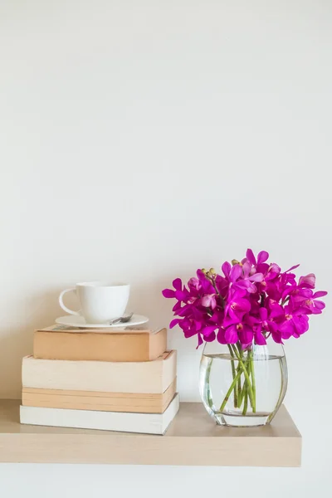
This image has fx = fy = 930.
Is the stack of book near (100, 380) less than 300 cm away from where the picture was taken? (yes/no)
Yes
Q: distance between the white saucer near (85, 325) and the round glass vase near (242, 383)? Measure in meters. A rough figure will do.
0.26 m
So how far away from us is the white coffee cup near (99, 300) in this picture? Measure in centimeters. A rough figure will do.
144 cm
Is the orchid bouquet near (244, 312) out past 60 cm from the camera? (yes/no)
Yes
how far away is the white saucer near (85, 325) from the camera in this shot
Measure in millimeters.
1430 mm
